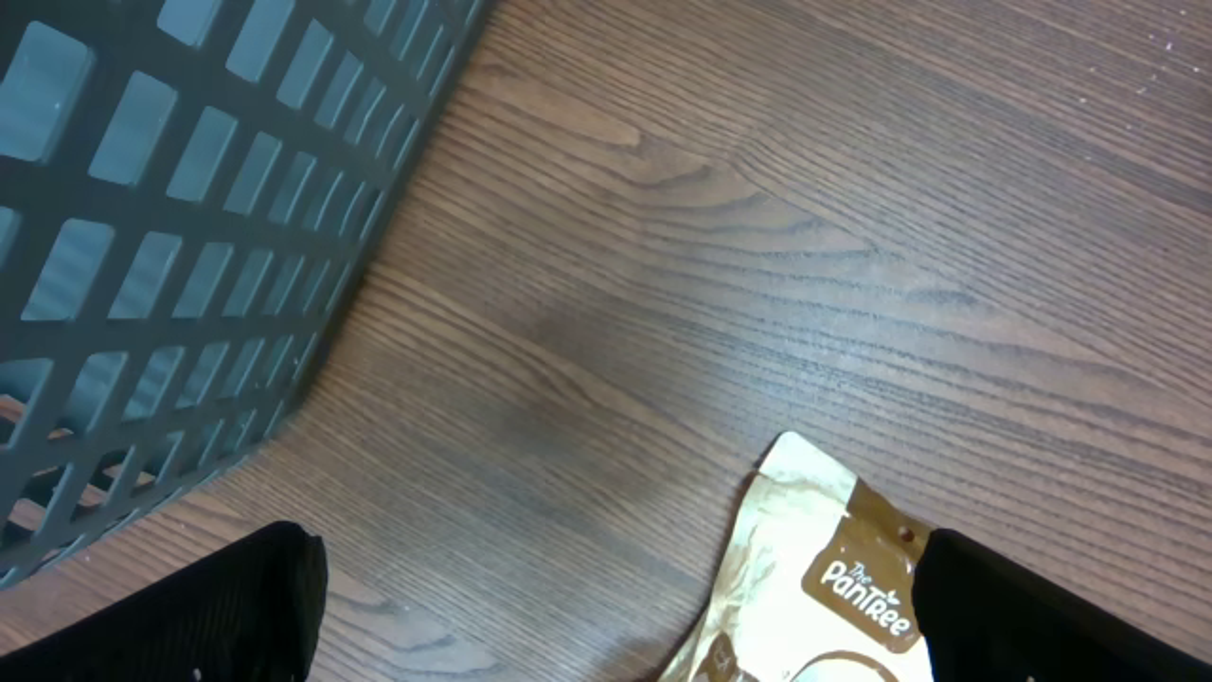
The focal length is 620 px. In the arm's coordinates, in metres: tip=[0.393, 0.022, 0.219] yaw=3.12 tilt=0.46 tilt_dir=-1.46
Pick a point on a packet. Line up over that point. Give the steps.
Packet: pixel (809, 622)
Where the gripper would land: (636, 408)
Gap right in the picture ≈ 0.084 m
Gap up in the picture ≈ -0.100 m
Picture right, in the arm's axes = (cos(yaw), sin(yaw)) = (cos(3.12), sin(3.12)) = (-1.000, 0.022)
Picture up, in the arm's axes = (-sin(yaw), cos(yaw)) = (-0.022, -1.000)
Move = gap right · picture right + gap up · picture up = 0.084 · (-1.000, 0.022) + (-0.100) · (-0.022, -1.000) = (-0.082, 0.102) m
Target = tip + move = (0.393, 0.022) + (-0.082, 0.102) = (0.311, 0.124) m
Distance to move = √((-0.082)² + 0.102²) = 0.131 m
Lined up before the move (within 0.02 m)? 0.131 ≥ 0.02, so no
